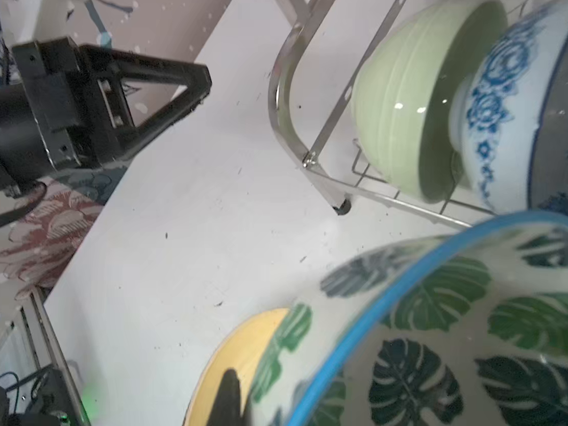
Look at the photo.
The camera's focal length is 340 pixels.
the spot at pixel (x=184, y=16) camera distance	26.4 inches
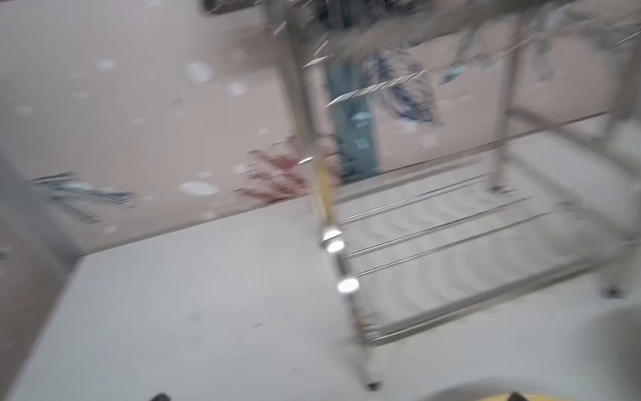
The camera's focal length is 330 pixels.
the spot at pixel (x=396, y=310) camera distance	16.9 inches
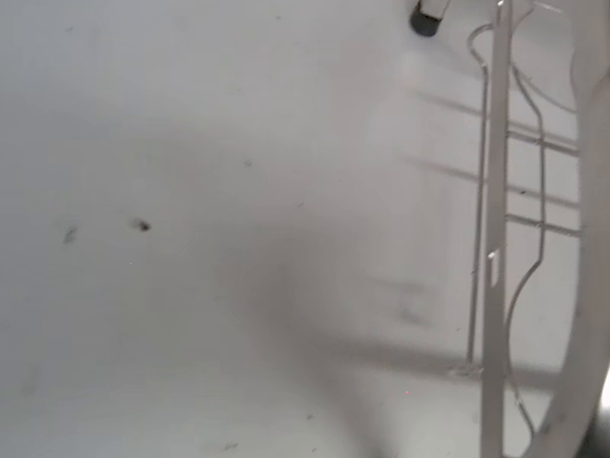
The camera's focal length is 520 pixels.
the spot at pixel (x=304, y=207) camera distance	9.3 inches
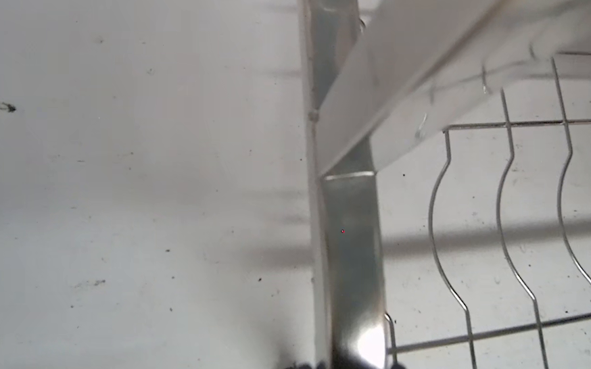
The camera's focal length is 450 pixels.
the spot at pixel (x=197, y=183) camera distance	9.2 inches
